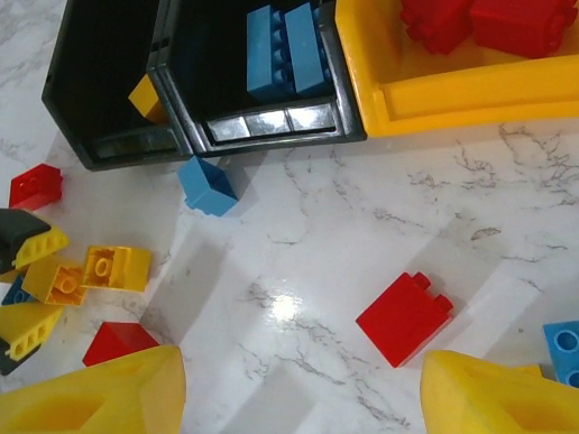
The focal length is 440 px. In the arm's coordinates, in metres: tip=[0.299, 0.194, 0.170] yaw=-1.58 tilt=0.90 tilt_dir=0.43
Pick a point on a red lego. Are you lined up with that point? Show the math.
Red lego: at (404, 320)
Where the gripper would land if lowered straight down: (449, 367)
Error right in the image ~ -0.017 m
Error up in the image ~ 0.023 m
Image right, in the arm's axes = (cos(yaw), sin(yaw)) = (cos(-1.58), sin(-1.58)) = (-0.009, -1.000)
Image up, in the arm's axes = (-sin(yaw), cos(yaw)) = (1.000, -0.009)
Move = error right * image right + error up * image up = -0.017 * (-0.009, -1.000) + 0.023 * (1.000, -0.009) = (0.023, 0.017) m
Target = tip + move = (0.299, 0.194) + (0.023, 0.017) = (0.322, 0.211) m
Distance to move = sqrt(0.023**2 + 0.017**2) = 0.029 m
Lined up (within 0.02 m)? 0.029 >= 0.02, so no
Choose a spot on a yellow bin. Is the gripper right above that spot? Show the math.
Yellow bin: at (411, 90)
Where the gripper would land if lowered straight down: (449, 367)
Error right in the image ~ 0.005 m, ignoring height (the point only appears left of the landing spot because of the viewpoint)
Error up in the image ~ 0.131 m
Image right, in the arm's axes = (cos(yaw), sin(yaw)) = (cos(-1.58), sin(-1.58)) = (-0.009, -1.000)
Image up, in the arm's axes = (-sin(yaw), cos(yaw)) = (1.000, -0.009)
Move = error right * image right + error up * image up = 0.005 * (-0.009, -1.000) + 0.131 * (1.000, -0.009) = (0.131, -0.006) m
Target = tip + move = (0.299, 0.194) + (0.131, -0.006) = (0.430, 0.188) m
Distance to move = sqrt(0.131**2 + (-0.006)**2) = 0.131 m
Lined up (within 0.02 m)? 0.131 >= 0.02, so no
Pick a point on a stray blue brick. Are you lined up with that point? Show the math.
Stray blue brick: at (204, 181)
Where the gripper would land if lowered straight down: (449, 367)
Error right in the image ~ -0.137 m
Error up in the image ~ 0.115 m
Image right, in the arm's axes = (cos(yaw), sin(yaw)) = (cos(-1.58), sin(-1.58)) = (-0.009, -1.000)
Image up, in the arm's axes = (-sin(yaw), cos(yaw)) = (1.000, -0.009)
Move = error right * image right + error up * image up = -0.137 * (-0.009, -1.000) + 0.115 * (1.000, -0.009) = (0.116, 0.136) m
Target = tip + move = (0.299, 0.194) + (0.116, 0.136) = (0.415, 0.330) m
Distance to move = sqrt(0.116**2 + 0.136**2) = 0.179 m
Lined up (within 0.02 m)? 0.179 >= 0.02, so no
